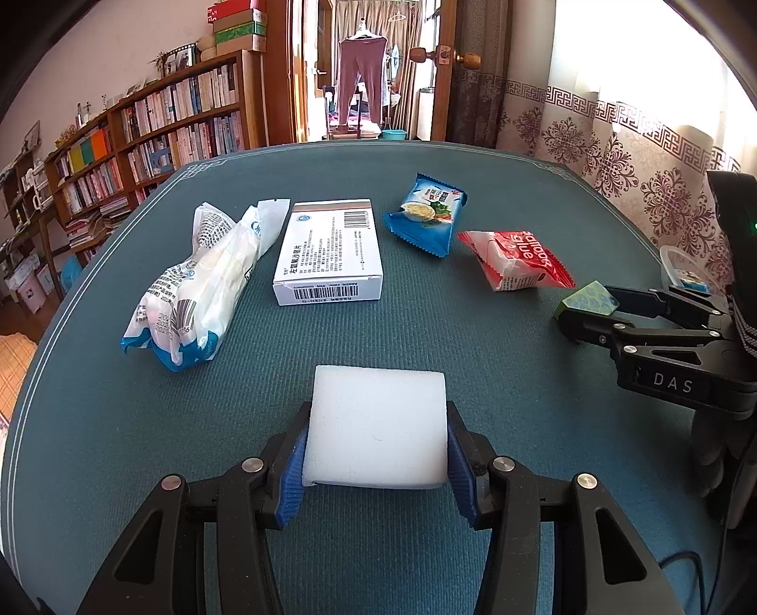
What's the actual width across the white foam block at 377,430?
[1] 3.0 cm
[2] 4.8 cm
[2]
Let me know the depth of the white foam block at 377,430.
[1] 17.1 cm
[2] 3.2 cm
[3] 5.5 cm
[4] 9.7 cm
[4]
